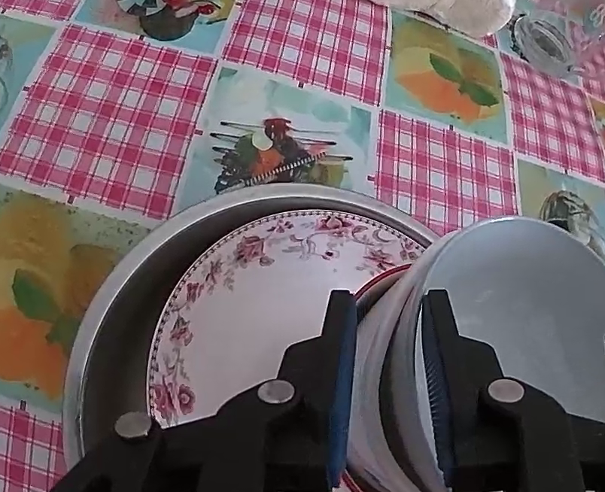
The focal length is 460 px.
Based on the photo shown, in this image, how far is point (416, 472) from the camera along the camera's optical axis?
115 mm

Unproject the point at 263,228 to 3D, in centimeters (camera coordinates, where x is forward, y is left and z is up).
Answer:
(21.6, 1.8, 0.8)

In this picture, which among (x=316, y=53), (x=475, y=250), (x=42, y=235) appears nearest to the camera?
(x=475, y=250)

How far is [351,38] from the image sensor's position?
339 mm

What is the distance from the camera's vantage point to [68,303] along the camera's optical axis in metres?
0.23

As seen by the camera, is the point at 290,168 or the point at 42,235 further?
the point at 290,168

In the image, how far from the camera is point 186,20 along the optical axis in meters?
0.31

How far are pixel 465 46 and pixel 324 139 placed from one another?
0.619ft

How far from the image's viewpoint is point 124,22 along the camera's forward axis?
0.957 ft

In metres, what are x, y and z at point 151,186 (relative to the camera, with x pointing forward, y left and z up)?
(0.263, 0.090, 0.033)

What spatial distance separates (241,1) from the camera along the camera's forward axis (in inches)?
12.82

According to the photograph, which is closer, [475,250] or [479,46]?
[475,250]

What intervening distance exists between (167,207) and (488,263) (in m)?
0.18

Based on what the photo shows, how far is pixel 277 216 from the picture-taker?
0.22m

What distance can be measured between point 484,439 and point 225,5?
13.60 inches

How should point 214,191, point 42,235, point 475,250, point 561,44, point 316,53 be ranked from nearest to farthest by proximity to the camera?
point 475,250 < point 42,235 < point 214,191 < point 316,53 < point 561,44

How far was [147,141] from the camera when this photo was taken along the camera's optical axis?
27.1 centimetres

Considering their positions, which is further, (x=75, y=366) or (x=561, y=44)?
(x=561, y=44)

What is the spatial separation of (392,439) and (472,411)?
5.3 centimetres

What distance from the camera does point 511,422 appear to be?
0.217 feet

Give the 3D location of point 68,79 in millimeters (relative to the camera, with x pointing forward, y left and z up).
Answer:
(269, 163, 104)

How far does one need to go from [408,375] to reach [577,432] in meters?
0.05

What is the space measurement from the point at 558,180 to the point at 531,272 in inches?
9.77
